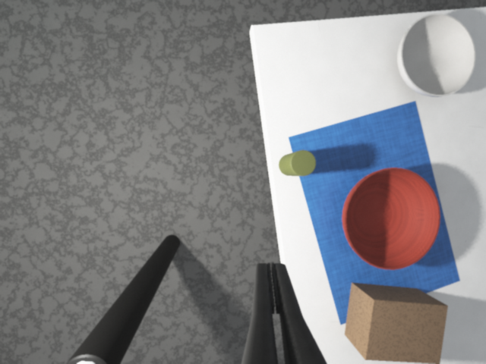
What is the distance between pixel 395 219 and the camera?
0.539m

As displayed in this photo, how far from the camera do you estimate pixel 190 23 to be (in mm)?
1387

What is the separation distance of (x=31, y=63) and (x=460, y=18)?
1.745m

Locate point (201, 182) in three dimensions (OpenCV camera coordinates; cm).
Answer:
(-23.0, 0.6, 141.6)

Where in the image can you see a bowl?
[391,219]

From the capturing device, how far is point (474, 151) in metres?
0.563

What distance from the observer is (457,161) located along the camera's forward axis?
1.833ft

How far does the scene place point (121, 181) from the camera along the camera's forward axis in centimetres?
136.8

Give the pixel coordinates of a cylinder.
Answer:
(298, 164)

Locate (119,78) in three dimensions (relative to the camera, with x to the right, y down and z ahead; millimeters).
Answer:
(-657, -552, 1354)

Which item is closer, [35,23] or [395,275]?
[395,275]

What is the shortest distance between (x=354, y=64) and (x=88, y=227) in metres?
1.426

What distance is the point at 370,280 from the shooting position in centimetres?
54.2

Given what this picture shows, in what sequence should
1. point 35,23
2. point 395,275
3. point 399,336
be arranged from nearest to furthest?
point 399,336 < point 395,275 < point 35,23

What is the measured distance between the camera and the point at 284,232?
0.519 metres

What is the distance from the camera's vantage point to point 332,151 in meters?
0.526

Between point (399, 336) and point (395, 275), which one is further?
point (395, 275)

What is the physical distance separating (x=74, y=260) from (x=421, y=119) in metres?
1.609

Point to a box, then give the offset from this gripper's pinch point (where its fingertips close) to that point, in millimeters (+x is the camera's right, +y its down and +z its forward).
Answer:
(395,324), offset (264, 214, 321)

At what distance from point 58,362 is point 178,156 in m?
1.278
